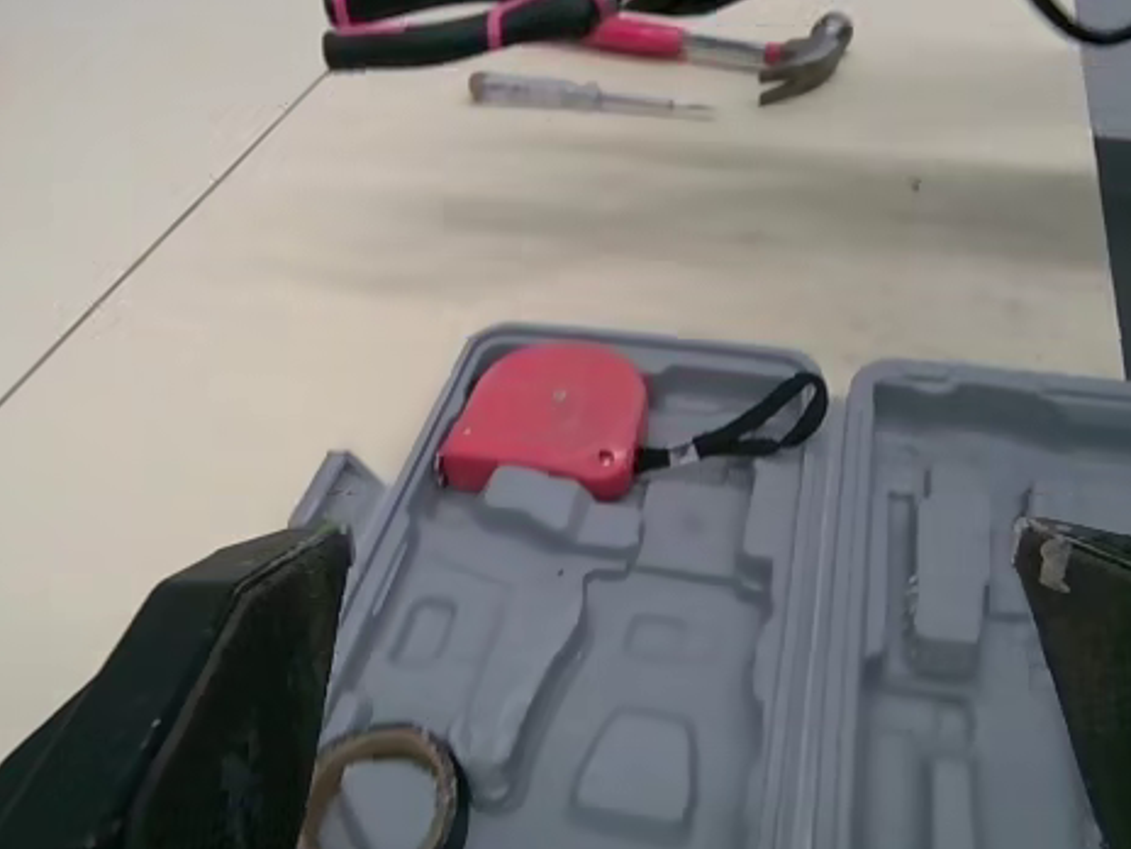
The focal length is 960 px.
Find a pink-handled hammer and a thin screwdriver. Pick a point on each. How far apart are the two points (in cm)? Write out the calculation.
Pink-handled hammer: pixel (808, 52), depth ~ 46.7 cm
Thin screwdriver: pixel (586, 93), depth ~ 47.6 cm
Gap across the image ~ 11.0 cm
Depth gap = 47.6 - 46.7 = 0.9 cm
Straight-line distance = sqrt(gap across the image**2 + depth gap**2) = sqrt(11.0**2 + 0.9**2) = 11.0 cm
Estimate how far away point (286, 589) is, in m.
0.083
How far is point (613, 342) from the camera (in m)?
0.329
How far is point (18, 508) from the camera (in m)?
0.322
